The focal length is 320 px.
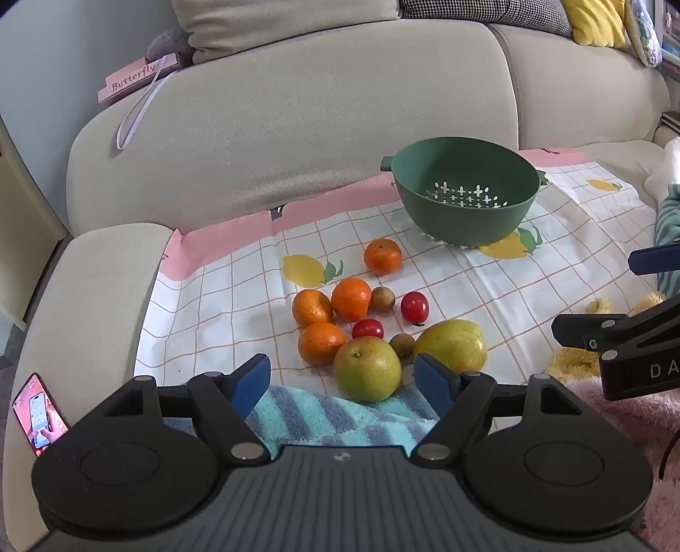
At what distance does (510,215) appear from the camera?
311 millimetres

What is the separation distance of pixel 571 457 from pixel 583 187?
1.964 ft

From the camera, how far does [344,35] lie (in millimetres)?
447

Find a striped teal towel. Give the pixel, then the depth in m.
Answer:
[340, 416], 0.207 m

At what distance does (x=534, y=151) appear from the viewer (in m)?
0.533

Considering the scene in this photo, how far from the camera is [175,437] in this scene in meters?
0.059

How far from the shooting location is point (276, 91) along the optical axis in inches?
18.16

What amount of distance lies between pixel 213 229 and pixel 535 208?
0.541 meters

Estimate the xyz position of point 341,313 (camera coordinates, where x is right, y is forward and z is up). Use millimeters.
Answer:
(-1, 330, -31)

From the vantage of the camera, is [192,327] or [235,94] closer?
[192,327]

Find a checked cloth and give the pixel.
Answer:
[221, 297]

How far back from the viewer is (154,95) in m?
0.428

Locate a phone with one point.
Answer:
[39,412]

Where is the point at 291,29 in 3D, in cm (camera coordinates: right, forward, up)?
(-9.3, 43.3, 46.3)

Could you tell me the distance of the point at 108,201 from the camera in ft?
1.566

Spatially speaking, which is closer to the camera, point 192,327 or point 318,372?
point 318,372

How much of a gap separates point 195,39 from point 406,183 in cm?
48.7

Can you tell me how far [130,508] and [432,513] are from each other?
54 millimetres

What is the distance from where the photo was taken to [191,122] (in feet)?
1.491

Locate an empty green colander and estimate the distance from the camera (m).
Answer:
[463, 191], 0.461 m

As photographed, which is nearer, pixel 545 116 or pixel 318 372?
pixel 318 372
